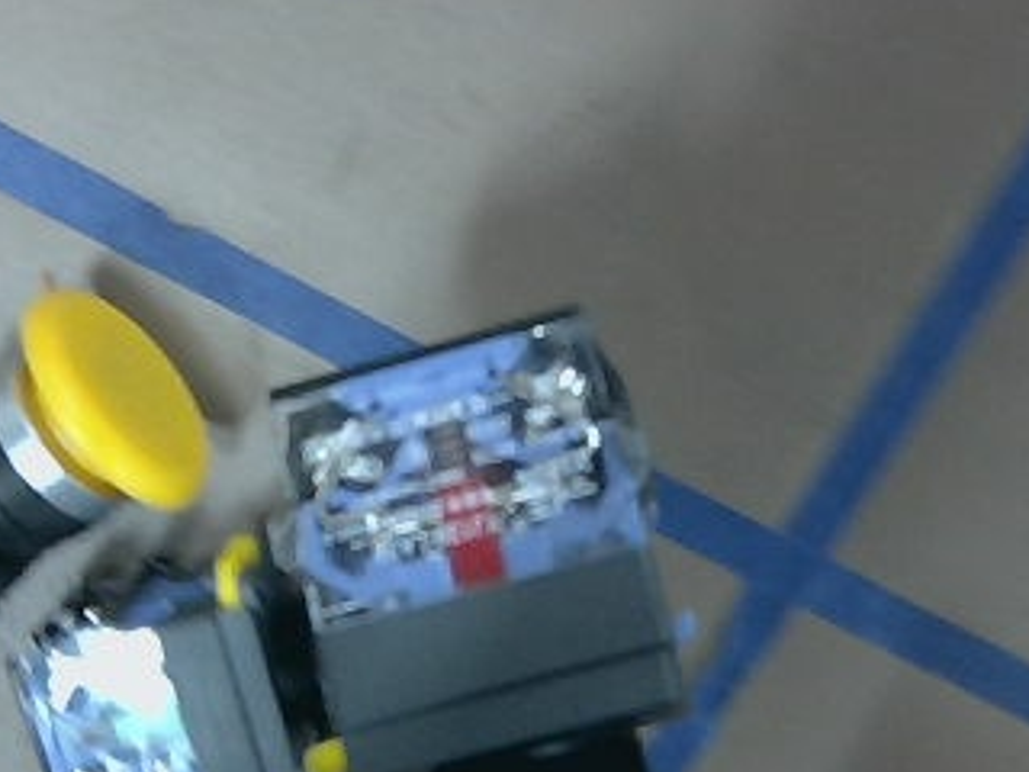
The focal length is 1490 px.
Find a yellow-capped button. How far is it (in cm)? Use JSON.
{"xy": [114, 413], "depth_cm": 22.8}
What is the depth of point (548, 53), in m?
0.246
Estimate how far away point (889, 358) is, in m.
0.260
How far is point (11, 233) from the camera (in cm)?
25.1
